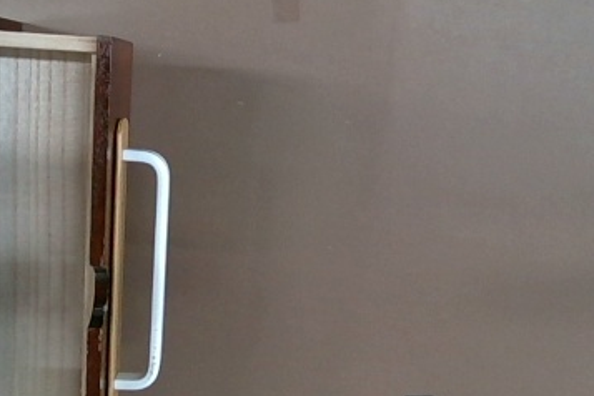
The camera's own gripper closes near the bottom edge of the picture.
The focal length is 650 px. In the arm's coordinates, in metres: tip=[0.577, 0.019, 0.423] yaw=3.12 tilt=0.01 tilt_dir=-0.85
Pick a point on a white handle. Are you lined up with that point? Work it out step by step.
White handle: at (135, 155)
Going straight down, the gripper lands at: (242, 155)
Offset right in the image ≈ -0.067 m
Offset up in the image ≈ 0.021 m
Image right, in the arm's axes = (cos(yaw), sin(yaw)) = (cos(3.12), sin(3.12)) = (-1.000, 0.022)
Image up, in the arm's axes = (-sin(yaw), cos(yaw)) = (-0.022, -1.000)
Move = offset right · image right + offset up · image up = -0.067 · (-1.000, 0.022) + 0.021 · (-0.022, -1.000) = (0.067, -0.022) m
Target = tip + move = (0.577, 0.019) + (0.067, -0.022) = (0.644, -0.003) m
Distance to move = √(0.067² + (-0.022)²) = 0.071 m
Lined up (within 0.02 m)? 0.071 ≥ 0.02, so no
